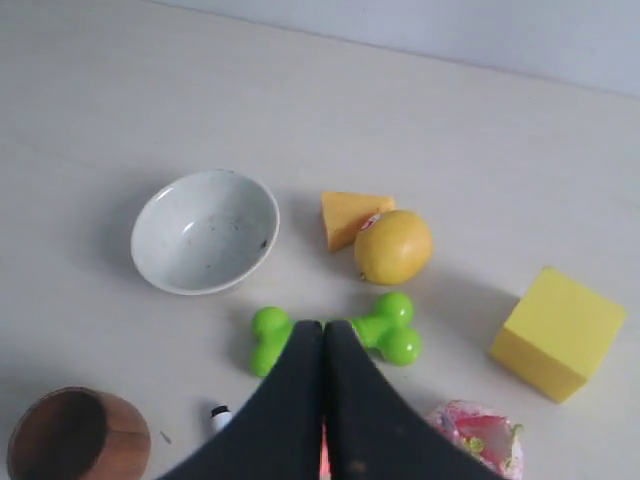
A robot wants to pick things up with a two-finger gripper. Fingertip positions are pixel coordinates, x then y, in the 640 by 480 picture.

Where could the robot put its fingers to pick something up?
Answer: [[343, 250], [444, 257]]

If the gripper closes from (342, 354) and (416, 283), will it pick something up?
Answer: No

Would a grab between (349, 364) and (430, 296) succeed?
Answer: Yes

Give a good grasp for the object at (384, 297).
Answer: [[346, 326], [434, 338]]

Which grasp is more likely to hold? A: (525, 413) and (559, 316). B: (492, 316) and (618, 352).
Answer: B

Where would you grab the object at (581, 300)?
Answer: [[501, 302], [609, 370]]

